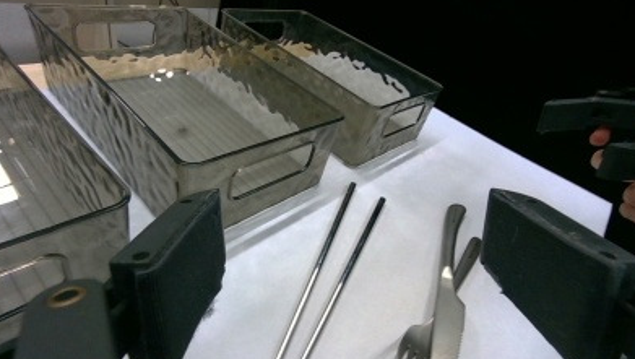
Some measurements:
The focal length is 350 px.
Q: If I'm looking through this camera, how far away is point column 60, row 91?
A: About 32.7 centimetres.
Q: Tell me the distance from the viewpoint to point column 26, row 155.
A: Approximately 27.7 centimetres.
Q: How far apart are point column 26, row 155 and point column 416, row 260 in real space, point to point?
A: The distance is about 32.6 centimetres.
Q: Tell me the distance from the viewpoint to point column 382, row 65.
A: Maybe 48.5 centimetres.
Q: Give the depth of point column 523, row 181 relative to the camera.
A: That's 46.7 centimetres.
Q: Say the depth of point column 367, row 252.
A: Roughly 29.2 centimetres from the viewpoint.
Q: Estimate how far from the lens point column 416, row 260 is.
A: About 30.0 centimetres from the camera.
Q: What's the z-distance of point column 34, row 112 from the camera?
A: Around 24.1 centimetres.
